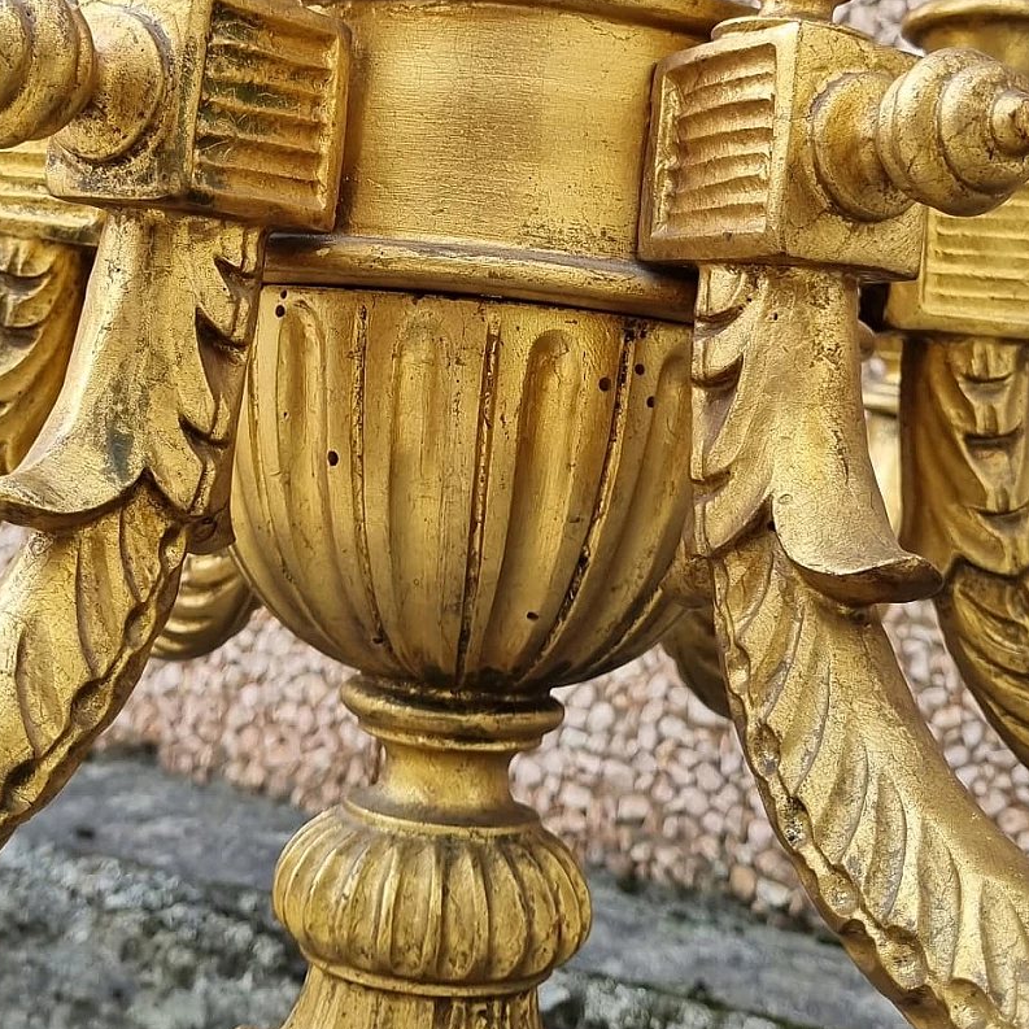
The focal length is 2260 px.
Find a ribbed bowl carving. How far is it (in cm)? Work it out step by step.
Pixel: (462, 482)
Opposite edges: (240, 441), (683, 522)
Apparent size = √((683 − 240)² + (522 − 441)²) = 450 px
Real size ≈ 11.9 cm
Distance from the camera = focal length × real size / apparent size = 2260 × 11.9 / 450 = 59.8 cm
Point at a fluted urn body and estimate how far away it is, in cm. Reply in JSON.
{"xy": [457, 561], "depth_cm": 59.2}
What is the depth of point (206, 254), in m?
0.575
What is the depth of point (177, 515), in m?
0.570
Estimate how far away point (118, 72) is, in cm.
55.3
